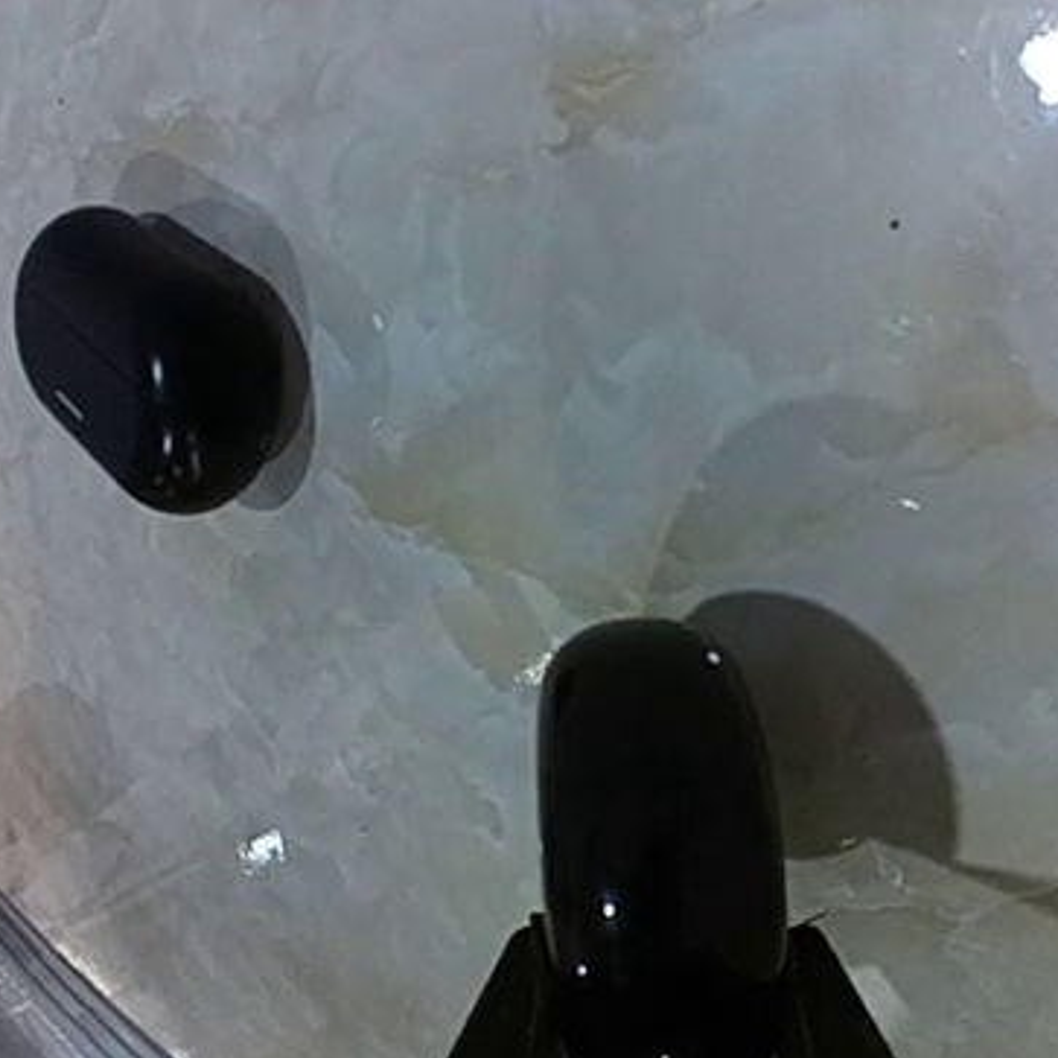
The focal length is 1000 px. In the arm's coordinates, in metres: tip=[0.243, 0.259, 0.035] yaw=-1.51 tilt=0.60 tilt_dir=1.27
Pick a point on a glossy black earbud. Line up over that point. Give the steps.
Glossy black earbud: at (663, 840)
Spot straight below the gripper: (785, 845)
Offset right in the image ~ 0.008 m, ignoring height (the point only appears left of the landing spot because of the viewpoint)
Offset up in the image ~ 0.027 m
Image right, in the arm's axes = (cos(yaw), sin(yaw)) = (cos(-1.51), sin(-1.51)) = (0.061, -0.998)
Image up, in the arm's axes = (-sin(yaw), cos(yaw)) = (0.998, 0.061)
Move = offset right * image right + offset up * image up = 0.008 * (0.061, -0.998) + 0.027 * (0.998, 0.061) = (0.027, -0.006) m
Target = tip + move = (0.243, 0.259) + (0.027, -0.006) = (0.270, 0.253) m
Distance to move = sqrt(0.027**2 + (-0.006)**2) = 0.028 m
Lined up before moving (within 0.02 m)? 0.028 >= 0.02, so no
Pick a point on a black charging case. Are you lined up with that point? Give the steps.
Black charging case: at (158, 345)
Spot straight below the gripper: (785, 845)
Offset right in the image ~ -0.085 m
Offset up in the image ~ 0.061 m
Image right, in the arm's axes = (cos(yaw), sin(yaw)) = (cos(-1.51), sin(-1.51)) = (0.061, -0.998)
Image up, in the arm's axes = (-sin(yaw), cos(yaw)) = (0.998, 0.061)
Move = offset right * image right + offset up * image up = -0.085 * (0.061, -0.998) + 0.061 * (0.998, 0.061) = (0.056, 0.089) m
Target = tip + move = (0.243, 0.259) + (0.056, 0.089) = (0.299, 0.348) m
Distance to move = sqrt(0.056**2 + 0.089**2) = 0.105 m
Lined up (within 0.02 m)? 0.105 >= 0.02, so no
